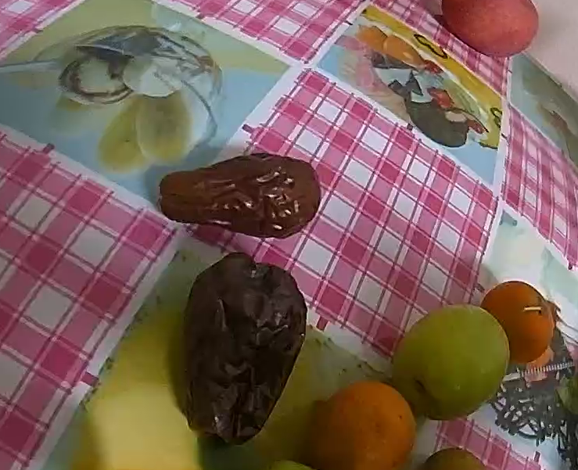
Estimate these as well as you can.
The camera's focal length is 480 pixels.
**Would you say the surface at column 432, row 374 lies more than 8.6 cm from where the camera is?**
yes

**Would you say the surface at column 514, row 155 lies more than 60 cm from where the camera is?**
no

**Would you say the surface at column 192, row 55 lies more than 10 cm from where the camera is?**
yes

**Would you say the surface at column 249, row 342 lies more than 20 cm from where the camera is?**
no

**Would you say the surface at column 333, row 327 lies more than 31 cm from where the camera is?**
no

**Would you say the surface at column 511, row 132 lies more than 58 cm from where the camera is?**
no

